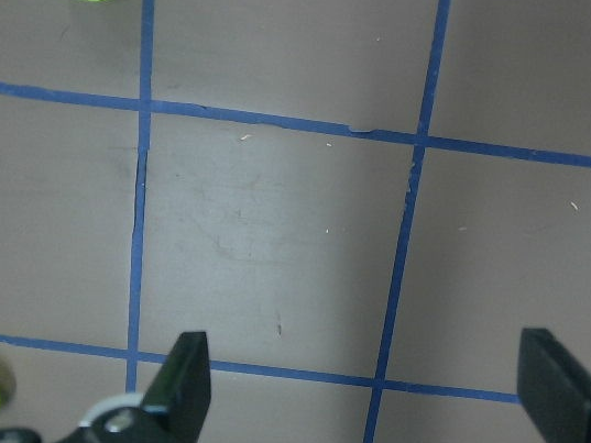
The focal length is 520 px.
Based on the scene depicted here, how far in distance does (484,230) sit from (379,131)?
13.1cm

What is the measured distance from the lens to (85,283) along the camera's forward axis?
1.585ft

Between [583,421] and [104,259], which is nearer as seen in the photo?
[583,421]

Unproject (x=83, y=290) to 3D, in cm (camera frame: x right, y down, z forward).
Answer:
(-19.4, 6.4, 48.5)

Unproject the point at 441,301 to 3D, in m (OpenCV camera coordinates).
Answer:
(0.136, 0.075, 0.472)

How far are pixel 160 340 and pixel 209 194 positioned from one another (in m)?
0.151

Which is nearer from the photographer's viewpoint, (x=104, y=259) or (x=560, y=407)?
(x=560, y=407)

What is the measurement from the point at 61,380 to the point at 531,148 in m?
0.486

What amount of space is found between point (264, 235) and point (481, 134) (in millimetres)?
209

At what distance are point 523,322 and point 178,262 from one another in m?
0.325

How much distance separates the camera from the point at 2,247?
478mm

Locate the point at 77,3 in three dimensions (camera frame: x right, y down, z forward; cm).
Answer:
(-17.6, -17.6, 42.3)

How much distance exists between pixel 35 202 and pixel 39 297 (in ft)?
0.294

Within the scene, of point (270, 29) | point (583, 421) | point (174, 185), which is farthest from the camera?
point (174, 185)

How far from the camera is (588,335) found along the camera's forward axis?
1.555 feet

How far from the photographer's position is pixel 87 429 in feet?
0.328

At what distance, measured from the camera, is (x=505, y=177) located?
0.440 metres

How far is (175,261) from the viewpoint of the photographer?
47.4 cm

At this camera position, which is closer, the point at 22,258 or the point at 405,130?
the point at 405,130

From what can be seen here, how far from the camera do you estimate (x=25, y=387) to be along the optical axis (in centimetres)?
51.4

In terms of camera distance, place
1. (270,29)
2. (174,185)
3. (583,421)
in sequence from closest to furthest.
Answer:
(583,421), (270,29), (174,185)

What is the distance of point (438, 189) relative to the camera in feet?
1.463

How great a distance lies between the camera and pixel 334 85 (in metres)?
0.428
